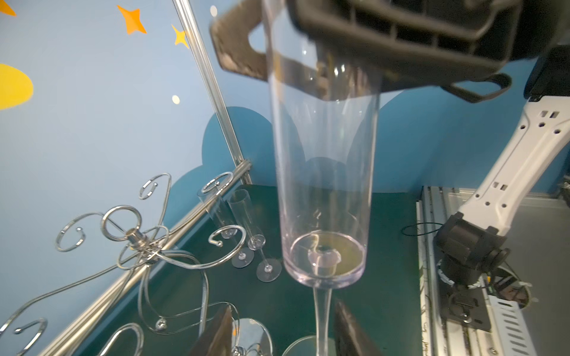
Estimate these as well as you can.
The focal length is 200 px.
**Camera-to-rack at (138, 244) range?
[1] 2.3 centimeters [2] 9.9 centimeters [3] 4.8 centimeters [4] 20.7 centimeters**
[4] 20.7 centimeters

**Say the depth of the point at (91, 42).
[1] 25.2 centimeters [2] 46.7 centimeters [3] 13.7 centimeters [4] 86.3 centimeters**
[2] 46.7 centimeters

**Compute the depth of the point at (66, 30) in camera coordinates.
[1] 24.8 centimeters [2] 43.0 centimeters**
[2] 43.0 centimeters

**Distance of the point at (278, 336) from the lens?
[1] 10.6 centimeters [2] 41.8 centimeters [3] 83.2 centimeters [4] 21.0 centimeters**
[2] 41.8 centimeters

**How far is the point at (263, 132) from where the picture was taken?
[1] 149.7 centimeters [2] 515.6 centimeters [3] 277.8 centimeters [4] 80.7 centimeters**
[4] 80.7 centimeters

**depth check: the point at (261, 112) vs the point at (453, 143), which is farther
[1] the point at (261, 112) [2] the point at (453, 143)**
[1] the point at (261, 112)

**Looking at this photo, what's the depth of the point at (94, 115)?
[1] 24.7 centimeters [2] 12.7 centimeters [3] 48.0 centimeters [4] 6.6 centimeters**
[3] 48.0 centimeters

